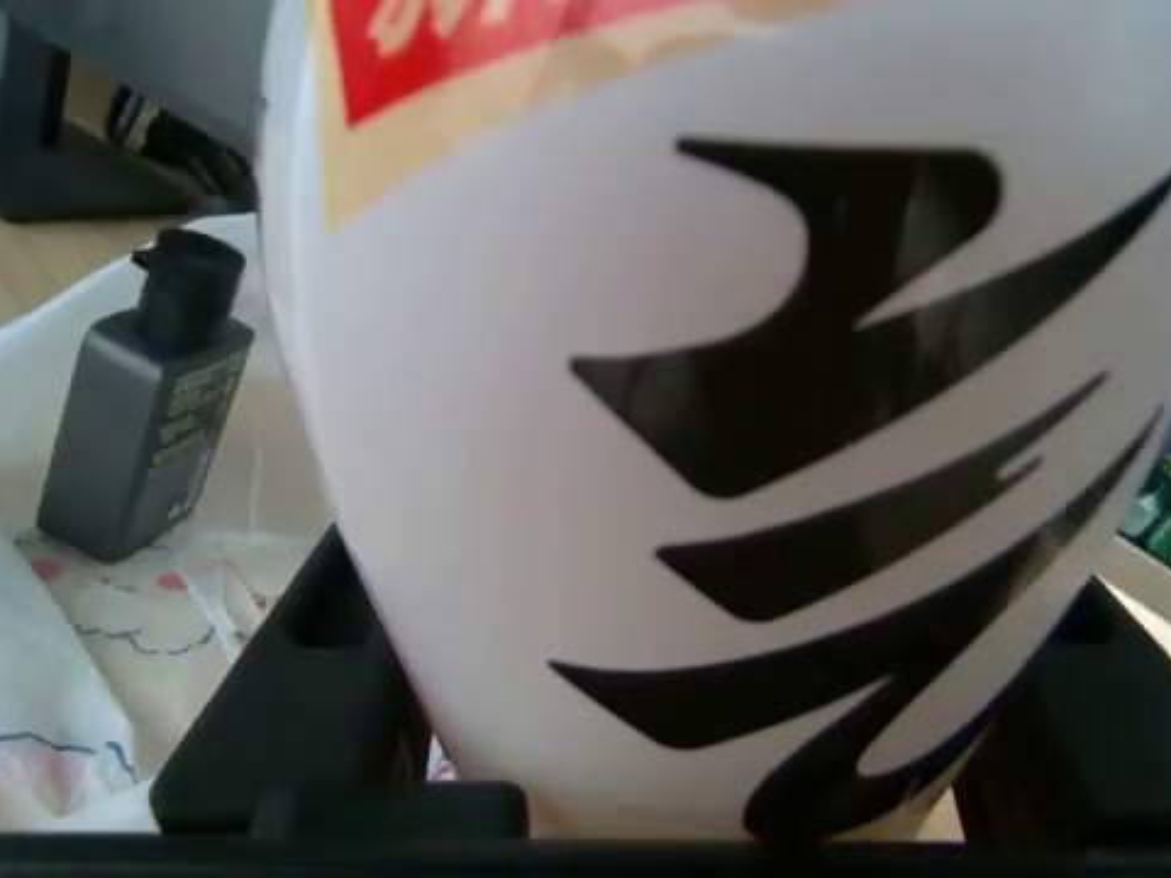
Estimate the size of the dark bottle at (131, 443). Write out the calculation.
Real size ≈ 14.1 cm
Endpoints: (93, 557), (204, 234)
Size in pixels = √((204 − 93)² + (557 − 234)²) = 342 px
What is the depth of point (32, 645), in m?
0.28
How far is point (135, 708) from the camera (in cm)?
28.5
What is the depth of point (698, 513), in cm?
5.5
